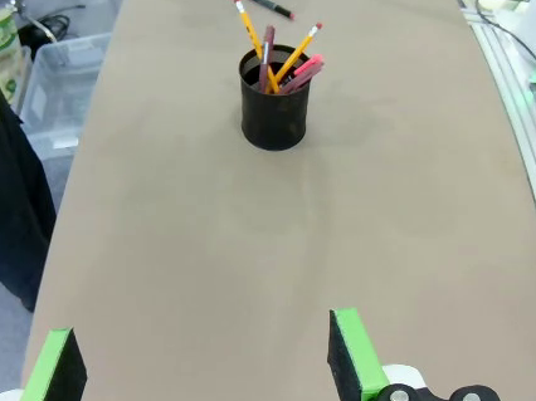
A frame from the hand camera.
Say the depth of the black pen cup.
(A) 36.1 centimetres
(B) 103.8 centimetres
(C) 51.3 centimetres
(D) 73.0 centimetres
C
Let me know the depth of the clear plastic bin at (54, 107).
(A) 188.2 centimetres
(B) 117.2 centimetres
A
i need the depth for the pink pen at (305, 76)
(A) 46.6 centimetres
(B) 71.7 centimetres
A
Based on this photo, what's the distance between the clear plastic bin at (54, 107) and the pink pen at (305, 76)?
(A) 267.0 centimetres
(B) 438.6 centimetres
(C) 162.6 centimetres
C
